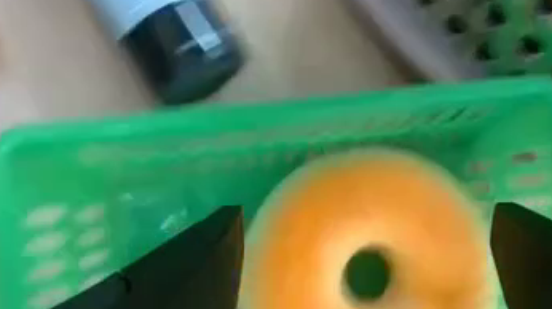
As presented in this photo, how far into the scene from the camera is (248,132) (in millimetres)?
141

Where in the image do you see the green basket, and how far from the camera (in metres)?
(190,183), 0.183 metres

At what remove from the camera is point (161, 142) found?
14.3cm

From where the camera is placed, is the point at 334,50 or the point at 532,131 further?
the point at 334,50

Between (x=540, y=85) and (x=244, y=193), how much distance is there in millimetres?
101

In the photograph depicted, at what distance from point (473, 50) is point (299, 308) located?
9.5 centimetres

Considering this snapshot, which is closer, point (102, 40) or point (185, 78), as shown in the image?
point (185, 78)

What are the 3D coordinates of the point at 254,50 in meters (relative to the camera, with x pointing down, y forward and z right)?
(-0.039, 0.195, -0.007)

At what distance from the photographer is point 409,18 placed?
169 mm

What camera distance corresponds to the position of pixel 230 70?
16.8 cm

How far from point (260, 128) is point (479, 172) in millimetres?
77

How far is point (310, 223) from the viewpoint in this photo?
156 mm

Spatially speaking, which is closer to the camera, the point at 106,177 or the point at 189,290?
the point at 189,290

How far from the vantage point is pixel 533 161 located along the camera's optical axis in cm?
14.2

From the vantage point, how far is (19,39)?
0.193m

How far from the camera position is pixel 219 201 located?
0.602 ft

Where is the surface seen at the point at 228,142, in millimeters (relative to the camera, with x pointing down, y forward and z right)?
(-3, 149, -13)

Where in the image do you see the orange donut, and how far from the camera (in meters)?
(366, 279), 0.161 meters

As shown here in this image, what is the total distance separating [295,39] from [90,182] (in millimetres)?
89
